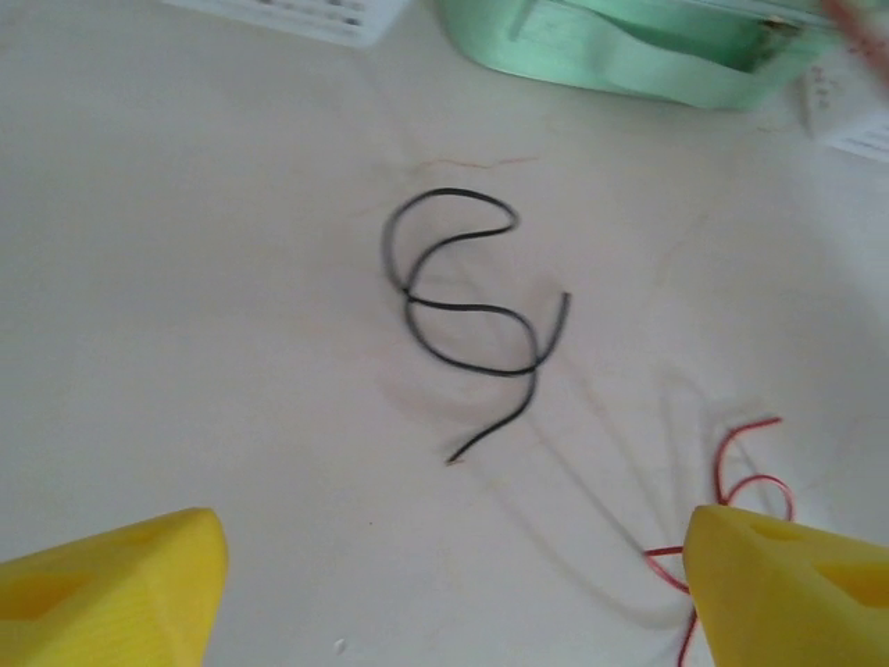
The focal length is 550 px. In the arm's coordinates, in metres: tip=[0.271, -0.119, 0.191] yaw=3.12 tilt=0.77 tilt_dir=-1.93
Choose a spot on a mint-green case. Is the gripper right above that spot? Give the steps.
Mint-green case: pixel (709, 54)
Where the gripper would land: (341, 505)
Error right in the picture ~ 0.192 m
Error up in the picture ~ 0.244 m
Picture right, in the arm's axes = (cos(yaw), sin(yaw)) = (cos(3.12), sin(3.12)) = (-1.000, 0.022)
Picture up, in the arm's axes = (-sin(yaw), cos(yaw)) = (-0.022, -1.000)
Move = error right * picture right + error up * picture up = 0.192 * (-1.000, 0.022) + 0.244 * (-0.022, -1.000) = (-0.197, -0.240) m
Target = tip + move = (0.271, -0.119) + (-0.197, -0.240) = (0.074, -0.359) m
Length of the move = sqrt((-0.197)**2 + (-0.240)**2) = 0.310 m
Lined up (within 0.02 m)? 0.310 >= 0.02, so no
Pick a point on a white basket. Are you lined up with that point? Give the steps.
White basket: pixel (341, 21)
Where the gripper would land: (341, 505)
Error right in the picture ~ -0.014 m
Error up in the picture ~ 0.237 m
Picture right, in the arm's axes = (cos(yaw), sin(yaw)) = (cos(3.12), sin(3.12)) = (-1.000, 0.022)
Picture up, in the arm's axes = (-sin(yaw), cos(yaw)) = (-0.022, -1.000)
Move = error right * picture right + error up * picture up = -0.014 * (-1.000, 0.022) + 0.237 * (-0.022, -1.000) = (0.009, -0.237) m
Target = tip + move = (0.271, -0.119) + (0.009, -0.237) = (0.280, -0.356) m
Length of the move = sqrt(0.009**2 + (-0.237)**2) = 0.237 m
Lined up (within 0.02 m)? 0.237 >= 0.02, so no
